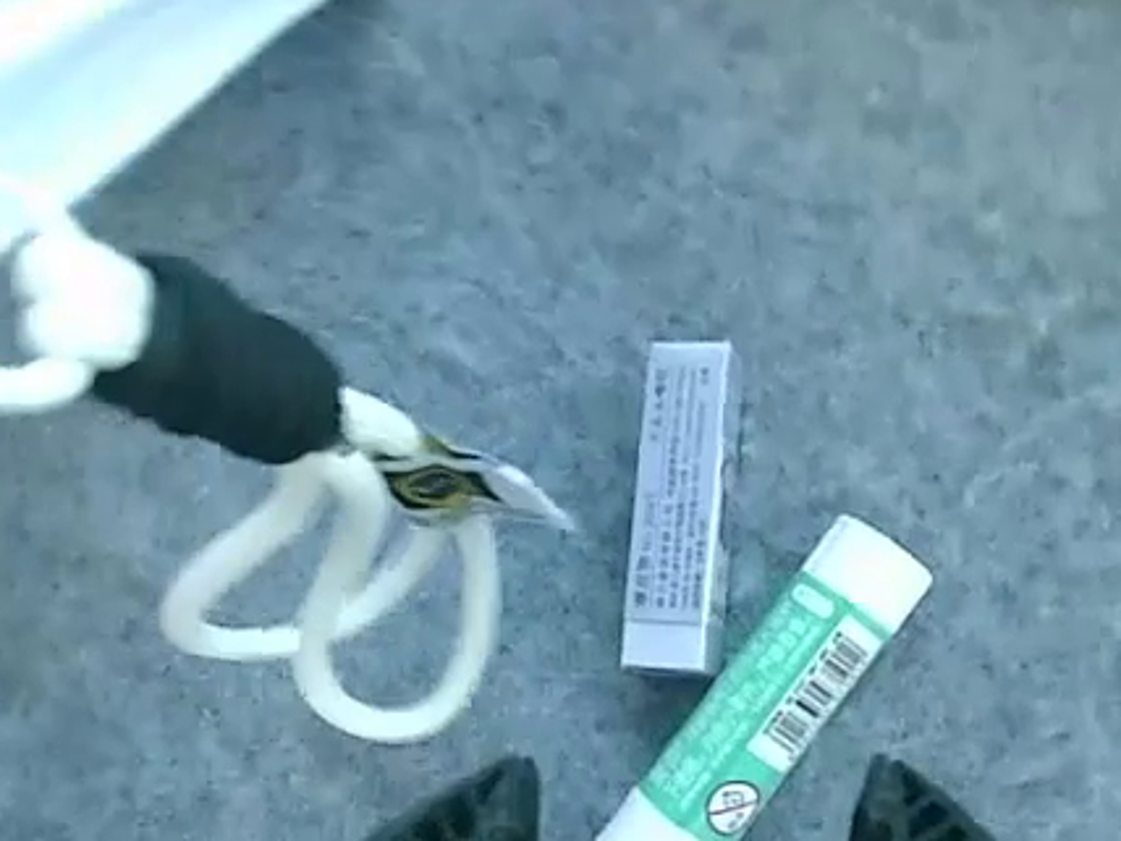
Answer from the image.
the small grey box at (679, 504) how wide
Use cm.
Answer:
1.6 cm
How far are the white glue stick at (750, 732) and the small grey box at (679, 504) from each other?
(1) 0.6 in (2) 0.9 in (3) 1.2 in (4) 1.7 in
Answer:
4
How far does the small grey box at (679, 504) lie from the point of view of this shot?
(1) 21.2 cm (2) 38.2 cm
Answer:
1
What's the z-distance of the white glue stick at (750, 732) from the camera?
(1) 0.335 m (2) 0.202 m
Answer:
2
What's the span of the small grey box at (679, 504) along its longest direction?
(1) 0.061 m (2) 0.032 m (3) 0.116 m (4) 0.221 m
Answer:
1
